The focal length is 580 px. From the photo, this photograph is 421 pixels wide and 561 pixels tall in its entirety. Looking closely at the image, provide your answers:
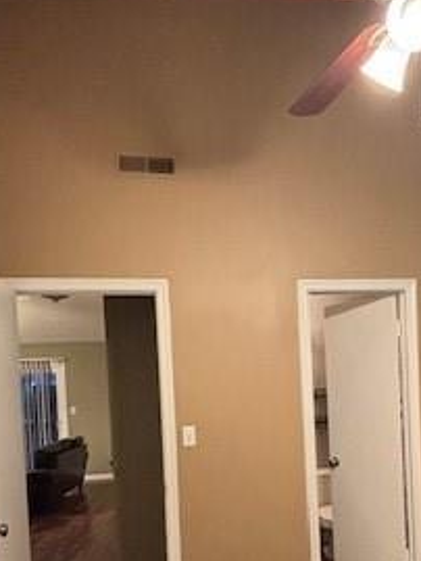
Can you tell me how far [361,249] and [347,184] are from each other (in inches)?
14.4

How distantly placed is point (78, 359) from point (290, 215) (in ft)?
25.0

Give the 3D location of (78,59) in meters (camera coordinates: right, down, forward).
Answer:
(-0.63, -1.07, 3.40)

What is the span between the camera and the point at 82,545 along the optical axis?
17.9 feet

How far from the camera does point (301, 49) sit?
3452 millimetres

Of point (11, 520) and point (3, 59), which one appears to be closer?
point (11, 520)

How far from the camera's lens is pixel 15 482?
110 inches

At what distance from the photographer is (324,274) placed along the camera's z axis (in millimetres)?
3247

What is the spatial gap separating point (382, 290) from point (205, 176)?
116cm

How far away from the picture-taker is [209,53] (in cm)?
344

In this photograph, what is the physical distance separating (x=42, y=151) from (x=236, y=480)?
77.7 inches

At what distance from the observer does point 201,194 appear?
331cm

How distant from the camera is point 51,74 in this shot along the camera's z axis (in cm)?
337

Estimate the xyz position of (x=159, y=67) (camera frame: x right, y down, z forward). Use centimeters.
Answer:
(-23, -107, 342)

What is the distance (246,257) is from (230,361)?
1.89 ft

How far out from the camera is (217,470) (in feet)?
10.0

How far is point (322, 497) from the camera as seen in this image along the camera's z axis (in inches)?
186

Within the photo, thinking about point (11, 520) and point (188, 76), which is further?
point (188, 76)

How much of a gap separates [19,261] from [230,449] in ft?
4.75

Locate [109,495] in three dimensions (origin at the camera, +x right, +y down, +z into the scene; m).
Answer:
(-1.45, 3.12, 8.21)
